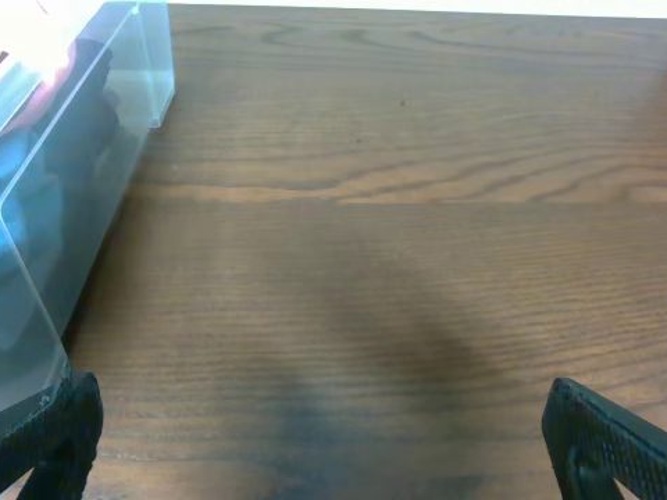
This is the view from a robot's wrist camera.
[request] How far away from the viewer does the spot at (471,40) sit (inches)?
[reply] Roughly 20.1 inches
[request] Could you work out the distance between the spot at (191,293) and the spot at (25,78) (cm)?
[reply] Roughly 13.3 centimeters
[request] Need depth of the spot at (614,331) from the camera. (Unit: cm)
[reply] Roughly 26.2 centimeters
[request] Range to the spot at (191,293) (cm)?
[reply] Roughly 26.0 centimeters
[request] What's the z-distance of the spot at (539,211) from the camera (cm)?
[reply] Roughly 32.6 centimeters
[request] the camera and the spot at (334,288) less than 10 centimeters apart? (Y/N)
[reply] N
